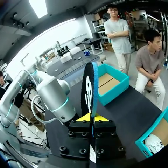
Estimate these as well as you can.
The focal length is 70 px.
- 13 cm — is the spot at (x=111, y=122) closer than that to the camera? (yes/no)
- Yes.
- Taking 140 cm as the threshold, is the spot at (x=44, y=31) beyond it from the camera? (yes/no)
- Yes.
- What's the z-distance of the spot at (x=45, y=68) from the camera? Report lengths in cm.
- 386.7 cm.
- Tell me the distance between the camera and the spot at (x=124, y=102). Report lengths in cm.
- 52.7 cm.
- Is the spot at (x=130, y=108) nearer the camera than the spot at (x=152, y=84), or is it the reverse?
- The spot at (x=130, y=108).
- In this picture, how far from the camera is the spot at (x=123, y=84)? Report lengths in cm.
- 54.6 cm.
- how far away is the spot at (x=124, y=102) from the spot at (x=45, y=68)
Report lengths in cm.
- 435.3 cm.
